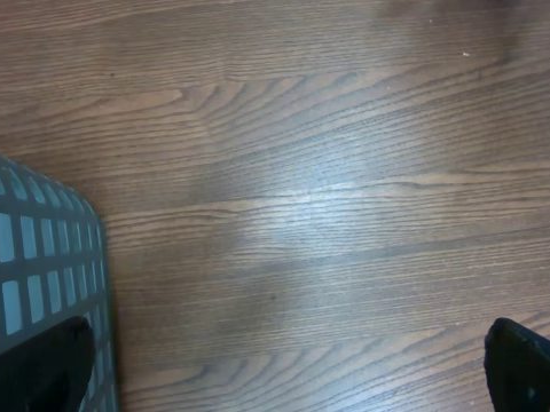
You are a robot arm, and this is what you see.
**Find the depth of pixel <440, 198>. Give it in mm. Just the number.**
395

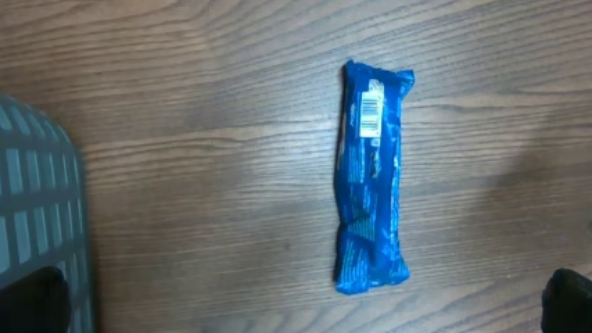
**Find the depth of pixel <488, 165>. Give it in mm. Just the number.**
398

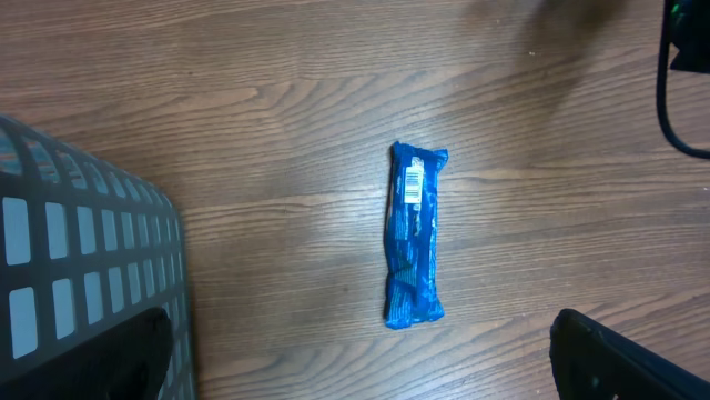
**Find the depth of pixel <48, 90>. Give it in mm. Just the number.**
380

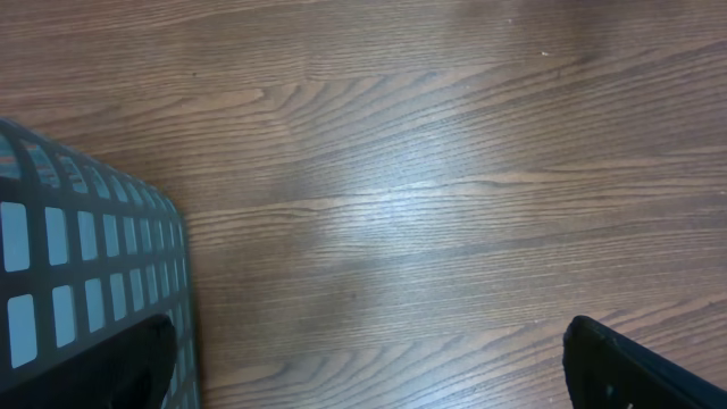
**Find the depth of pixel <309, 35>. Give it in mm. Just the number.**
398

